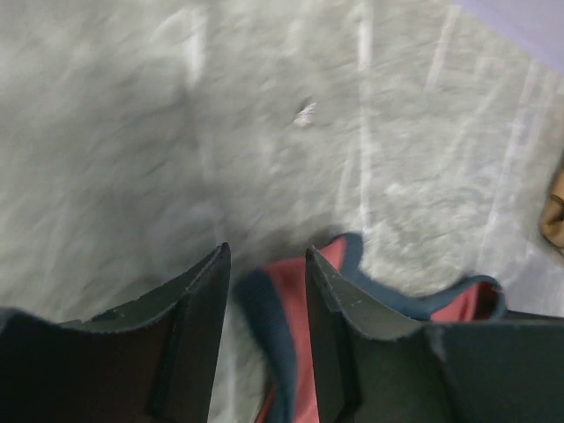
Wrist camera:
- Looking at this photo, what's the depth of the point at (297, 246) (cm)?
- Maybe 18.3 cm.
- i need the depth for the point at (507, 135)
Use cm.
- The depth is 31.0 cm.
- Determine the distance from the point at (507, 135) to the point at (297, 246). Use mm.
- Just about 250 mm.
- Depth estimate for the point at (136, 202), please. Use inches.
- That's 5.2 in.
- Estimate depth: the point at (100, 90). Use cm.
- 11.9 cm from the camera.
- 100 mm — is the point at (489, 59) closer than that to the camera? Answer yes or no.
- No
